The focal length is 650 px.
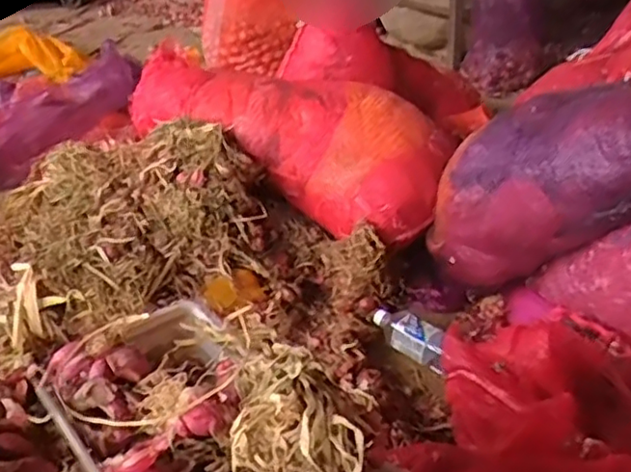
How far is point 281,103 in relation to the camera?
4.623ft

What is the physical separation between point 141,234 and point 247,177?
0.245m

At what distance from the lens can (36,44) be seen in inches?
94.00

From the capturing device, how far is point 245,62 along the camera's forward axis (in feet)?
7.452

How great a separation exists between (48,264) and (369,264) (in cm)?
60.6

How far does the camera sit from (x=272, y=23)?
234.2 centimetres

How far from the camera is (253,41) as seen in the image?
2.284m

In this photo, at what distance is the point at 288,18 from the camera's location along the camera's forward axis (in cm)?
234.8

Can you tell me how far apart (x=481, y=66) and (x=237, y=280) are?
4.813ft

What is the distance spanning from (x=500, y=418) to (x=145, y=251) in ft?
2.327

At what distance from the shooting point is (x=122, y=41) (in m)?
2.750

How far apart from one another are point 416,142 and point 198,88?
1.682ft

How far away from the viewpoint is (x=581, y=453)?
819mm

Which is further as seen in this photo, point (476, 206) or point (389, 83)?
point (389, 83)

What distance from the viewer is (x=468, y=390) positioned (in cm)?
104.2

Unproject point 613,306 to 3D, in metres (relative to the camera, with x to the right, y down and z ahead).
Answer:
(0.501, 0.119, 1.091)

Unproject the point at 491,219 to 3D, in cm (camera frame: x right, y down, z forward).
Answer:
(32.8, -3.1, 120.8)

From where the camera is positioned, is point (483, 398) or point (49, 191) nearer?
point (483, 398)

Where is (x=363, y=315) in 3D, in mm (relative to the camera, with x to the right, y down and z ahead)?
(96, 160, 1304)

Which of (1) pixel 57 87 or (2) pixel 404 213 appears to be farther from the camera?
(1) pixel 57 87

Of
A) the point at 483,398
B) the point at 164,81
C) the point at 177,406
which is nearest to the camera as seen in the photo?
the point at 177,406

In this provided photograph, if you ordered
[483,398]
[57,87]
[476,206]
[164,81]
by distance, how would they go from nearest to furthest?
[483,398] → [476,206] → [164,81] → [57,87]

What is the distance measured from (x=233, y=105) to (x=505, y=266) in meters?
0.672
